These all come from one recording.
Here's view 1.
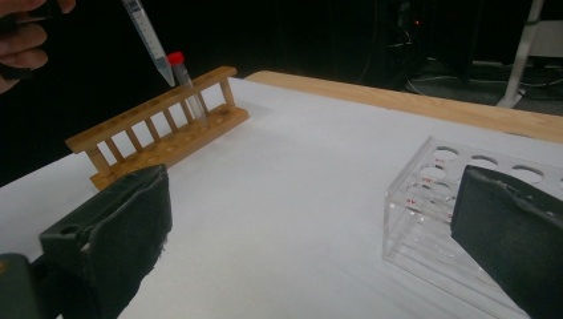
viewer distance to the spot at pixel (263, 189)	32.9 centimetres.
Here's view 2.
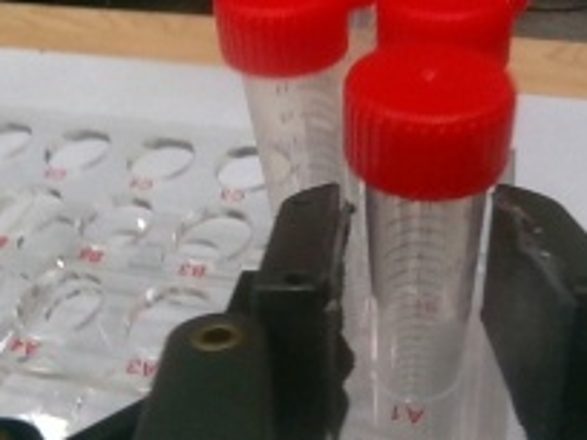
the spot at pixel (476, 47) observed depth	8.5 centimetres.
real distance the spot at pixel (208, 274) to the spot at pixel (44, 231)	4.3 centimetres.
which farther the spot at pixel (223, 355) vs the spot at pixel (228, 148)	The spot at pixel (228, 148).
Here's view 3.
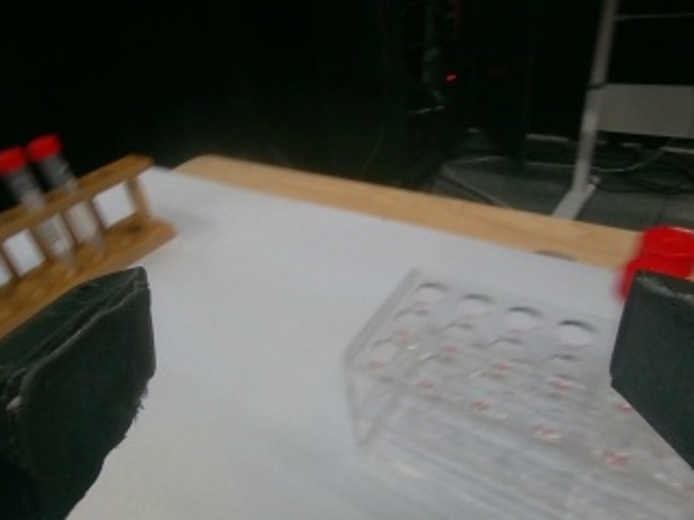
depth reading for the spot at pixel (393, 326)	23.9 centimetres.
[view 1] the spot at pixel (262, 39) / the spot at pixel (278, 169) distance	140.8 centimetres.
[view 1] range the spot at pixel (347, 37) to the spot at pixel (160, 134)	125.7 centimetres.
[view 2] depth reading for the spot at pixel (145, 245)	14.2 centimetres.
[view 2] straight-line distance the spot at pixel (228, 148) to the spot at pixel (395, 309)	9.8 centimetres.
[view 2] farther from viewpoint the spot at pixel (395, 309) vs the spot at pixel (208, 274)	The spot at pixel (208, 274).
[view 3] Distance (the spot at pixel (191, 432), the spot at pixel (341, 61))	140.4 centimetres.
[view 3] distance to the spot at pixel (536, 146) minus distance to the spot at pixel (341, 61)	60.1 centimetres.
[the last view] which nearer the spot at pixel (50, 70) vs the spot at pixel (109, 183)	The spot at pixel (109, 183).
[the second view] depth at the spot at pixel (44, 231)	14.9 centimetres.
